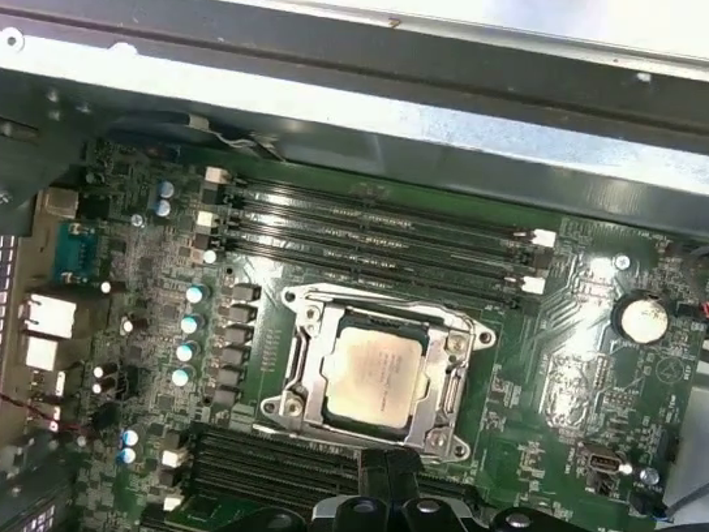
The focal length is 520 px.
The metal-framed socket at (451, 394) has a depth from the camera of 24.1 cm.
The point at (103, 473) has a depth from the camera of 26.7 cm.
The green motherboard at (566, 386) has a depth from the camera of 24.1 cm.
The point at (278, 374) has a depth from the camera of 25.5 cm.
The point at (641, 373) has a depth from the camera of 23.8 cm.
The point at (280, 369) has a depth from the camera of 25.4 cm.
In this image, the depth of the point at (231, 110) is roughly 10.1 cm.
Relative to the camera, the point at (687, 381) sits at a depth of 23.6 cm.
